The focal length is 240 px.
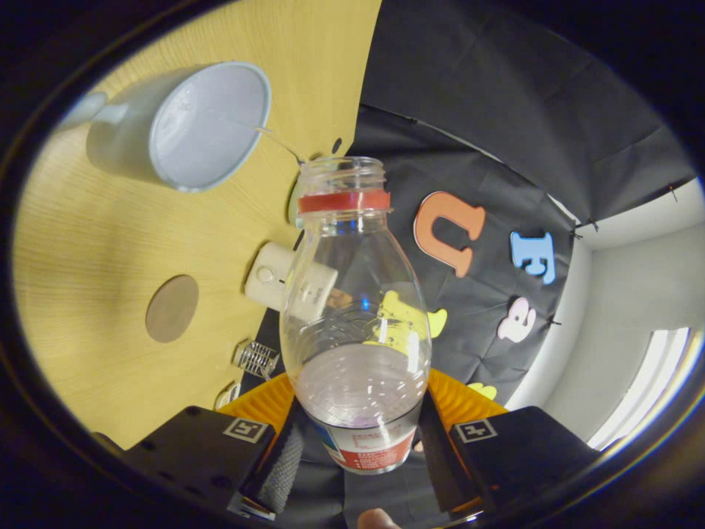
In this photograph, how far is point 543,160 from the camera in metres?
0.725

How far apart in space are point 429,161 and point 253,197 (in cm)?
75.8

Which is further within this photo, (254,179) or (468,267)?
(468,267)

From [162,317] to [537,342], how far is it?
159.1cm

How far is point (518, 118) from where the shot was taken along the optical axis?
1.909 ft

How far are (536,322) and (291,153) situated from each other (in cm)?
142.3

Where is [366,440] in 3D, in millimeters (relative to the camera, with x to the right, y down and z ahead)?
(5, 98, 87)

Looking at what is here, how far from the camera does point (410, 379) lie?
0.284ft

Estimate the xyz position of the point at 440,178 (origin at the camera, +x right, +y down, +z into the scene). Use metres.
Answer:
(0.360, -0.413, 0.900)

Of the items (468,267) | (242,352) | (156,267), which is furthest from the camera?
(468,267)

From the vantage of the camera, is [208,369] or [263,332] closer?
[208,369]

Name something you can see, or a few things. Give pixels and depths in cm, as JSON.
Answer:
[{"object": "bottle", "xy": [355, 322], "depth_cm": 8.4}]

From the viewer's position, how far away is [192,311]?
361 mm

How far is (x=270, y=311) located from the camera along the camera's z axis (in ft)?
2.496

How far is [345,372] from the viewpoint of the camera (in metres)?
0.084

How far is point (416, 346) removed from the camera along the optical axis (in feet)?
0.291

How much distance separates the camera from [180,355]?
343mm

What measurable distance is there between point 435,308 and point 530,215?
79.6cm
